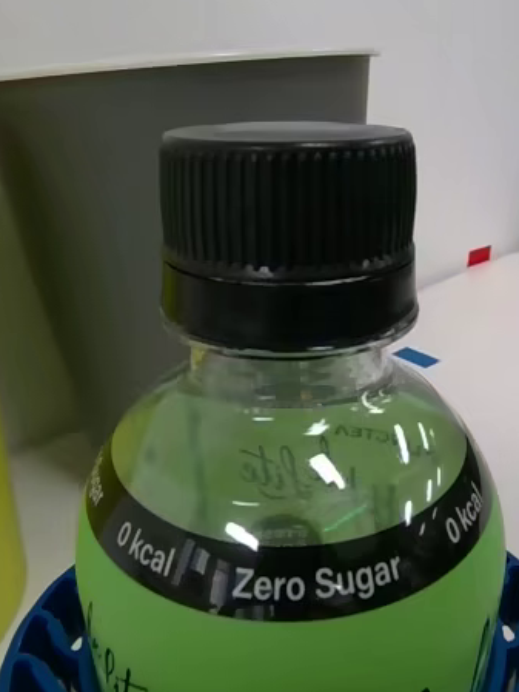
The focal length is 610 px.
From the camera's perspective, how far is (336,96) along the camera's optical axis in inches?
10.11

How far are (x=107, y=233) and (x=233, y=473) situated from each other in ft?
0.62

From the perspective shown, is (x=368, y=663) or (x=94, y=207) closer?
(x=368, y=663)

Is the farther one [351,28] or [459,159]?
[459,159]

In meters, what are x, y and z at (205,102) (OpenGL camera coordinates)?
(-0.020, 0.091, -0.227)

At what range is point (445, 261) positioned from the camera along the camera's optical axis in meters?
0.66

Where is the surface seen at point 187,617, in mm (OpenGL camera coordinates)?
(-10, -40, -89)

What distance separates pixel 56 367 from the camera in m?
0.43

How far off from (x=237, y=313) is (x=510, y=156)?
0.68 metres

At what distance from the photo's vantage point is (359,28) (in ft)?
1.61

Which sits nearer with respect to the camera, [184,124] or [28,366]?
[184,124]

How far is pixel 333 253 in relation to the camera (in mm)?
84

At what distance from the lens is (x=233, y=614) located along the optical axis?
0.286ft

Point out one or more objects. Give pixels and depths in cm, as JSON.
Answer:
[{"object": "black screw cap", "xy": [290, 216], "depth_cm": 8.2}]

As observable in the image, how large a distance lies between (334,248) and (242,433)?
3.1cm

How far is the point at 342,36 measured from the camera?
484mm

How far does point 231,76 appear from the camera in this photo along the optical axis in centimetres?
22.4
